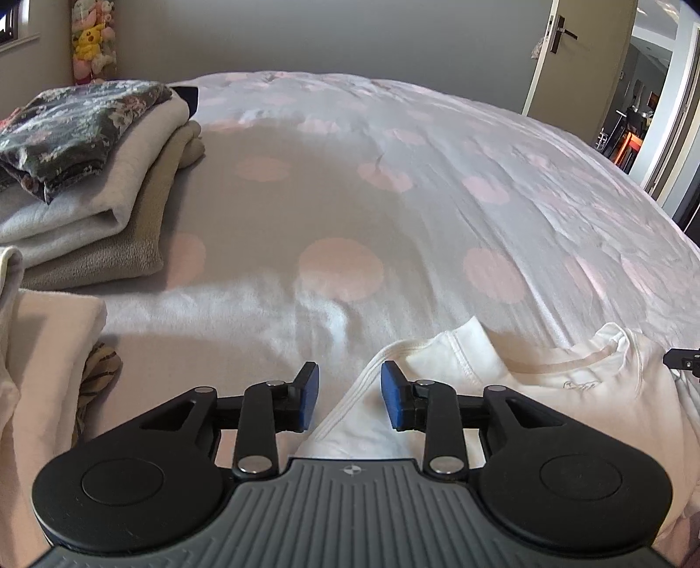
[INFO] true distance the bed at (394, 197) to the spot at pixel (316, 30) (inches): 59.8
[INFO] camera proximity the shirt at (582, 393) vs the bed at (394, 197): shirt
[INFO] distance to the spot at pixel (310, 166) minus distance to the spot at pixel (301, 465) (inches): 12.8
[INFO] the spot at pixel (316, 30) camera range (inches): 49.0
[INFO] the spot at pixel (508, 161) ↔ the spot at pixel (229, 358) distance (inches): 22.4
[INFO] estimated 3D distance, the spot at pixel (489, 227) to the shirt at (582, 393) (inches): 9.2
